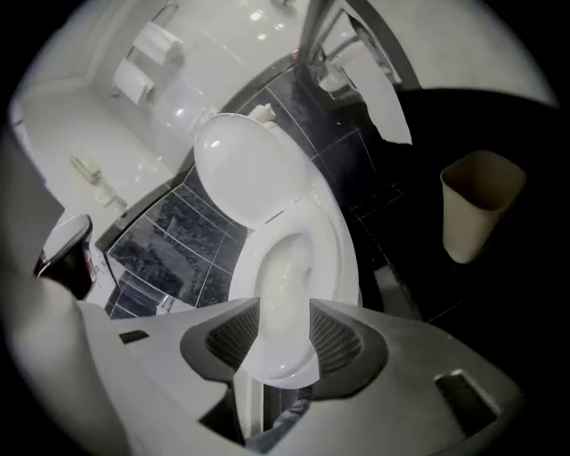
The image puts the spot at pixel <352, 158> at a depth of 609 mm.
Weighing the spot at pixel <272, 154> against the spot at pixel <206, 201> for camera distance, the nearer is the spot at pixel <272, 154>.
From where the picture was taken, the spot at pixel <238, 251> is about 828 mm away.
